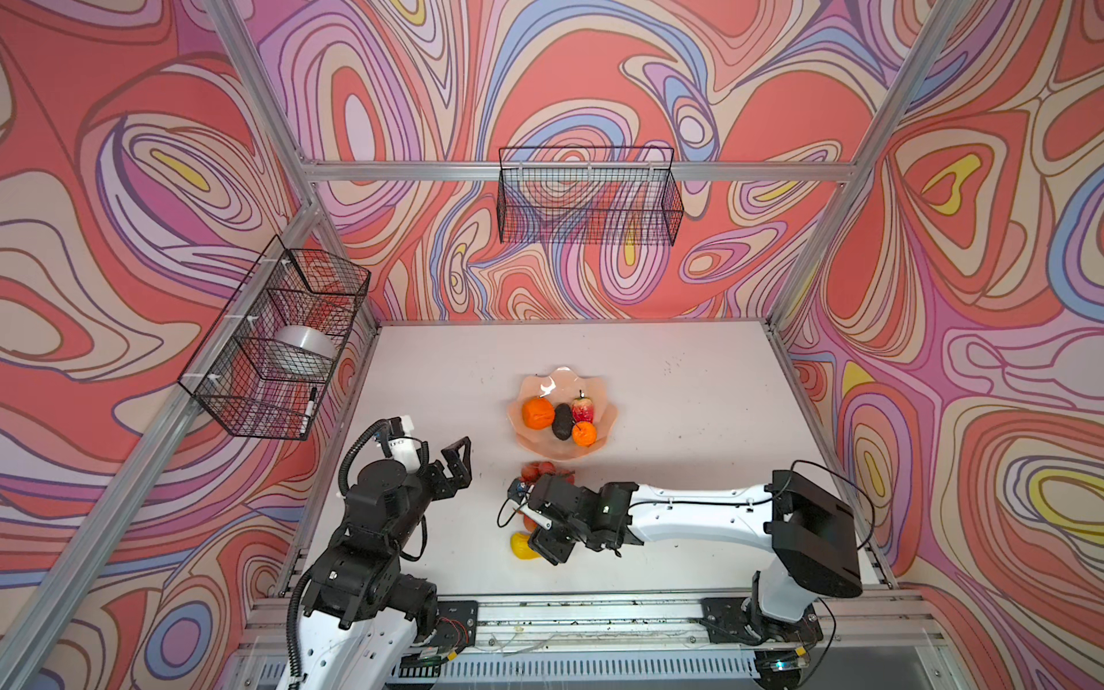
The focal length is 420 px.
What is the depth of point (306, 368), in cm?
74.4
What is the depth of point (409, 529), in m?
0.560
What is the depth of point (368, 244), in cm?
107.6
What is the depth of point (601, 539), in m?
0.571
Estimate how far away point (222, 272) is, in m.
0.710
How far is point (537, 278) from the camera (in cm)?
117.5
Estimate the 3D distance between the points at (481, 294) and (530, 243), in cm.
21.4
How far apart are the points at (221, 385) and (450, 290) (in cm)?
62.6
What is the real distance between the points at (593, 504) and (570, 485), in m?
0.047
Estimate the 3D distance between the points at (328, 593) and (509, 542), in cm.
39.2
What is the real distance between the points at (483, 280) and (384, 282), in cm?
27.3
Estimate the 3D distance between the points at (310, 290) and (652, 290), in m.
0.858
